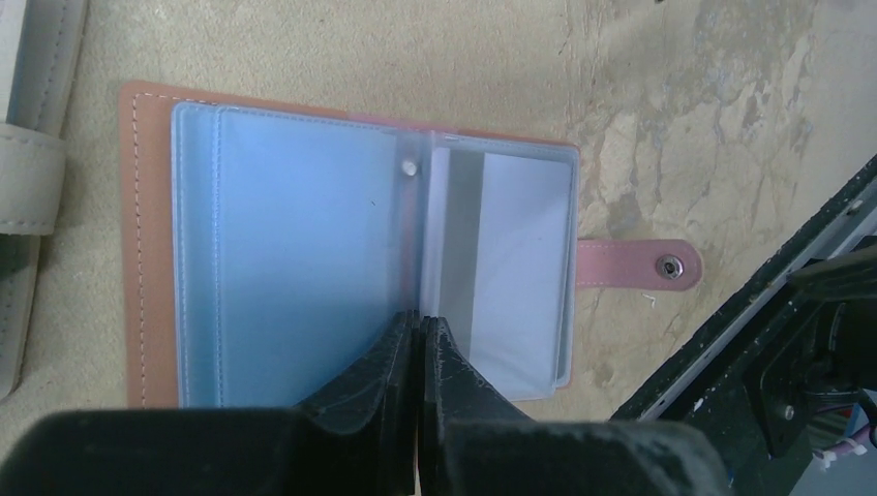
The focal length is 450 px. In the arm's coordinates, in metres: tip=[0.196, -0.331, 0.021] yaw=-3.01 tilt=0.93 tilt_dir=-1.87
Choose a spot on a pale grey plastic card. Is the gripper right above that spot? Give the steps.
Pale grey plastic card: pixel (508, 249)
Going straight down, the gripper lands at: (405, 317)
Error right in the picture ~ 0.032 m
Error up in the picture ~ 0.025 m
Picture right, in the arm's axes = (cos(yaw), sin(yaw)) = (cos(-3.01), sin(-3.01)) = (-0.991, -0.131)
Picture up, in the arm's axes = (-sin(yaw), cos(yaw)) = (0.131, -0.991)
Move = error right * picture right + error up * picture up = 0.032 * (-0.991, -0.131) + 0.025 * (0.131, -0.991) = (-0.028, -0.029) m
Target = tip + move = (0.196, -0.331) + (-0.028, -0.029) = (0.168, -0.360) m
Distance to move = sqrt((-0.028)**2 + (-0.029)**2) = 0.040 m
Lined up (within 0.02 m)? 0.040 >= 0.02, so no
